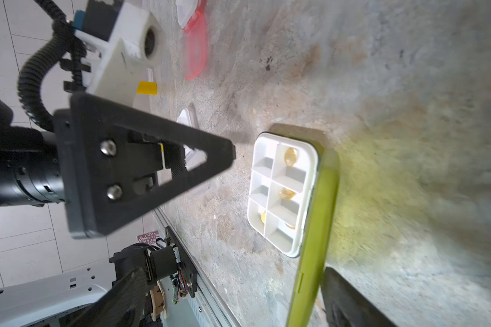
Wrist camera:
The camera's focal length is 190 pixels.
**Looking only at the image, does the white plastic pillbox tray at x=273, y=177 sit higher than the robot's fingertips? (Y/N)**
Y.

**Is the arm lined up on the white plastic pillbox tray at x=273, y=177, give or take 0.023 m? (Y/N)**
N.

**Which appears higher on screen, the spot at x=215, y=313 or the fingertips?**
In the image, the fingertips appear higher than the spot at x=215, y=313.

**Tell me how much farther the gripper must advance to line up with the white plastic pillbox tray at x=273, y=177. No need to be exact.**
I'd say 0.09 m.

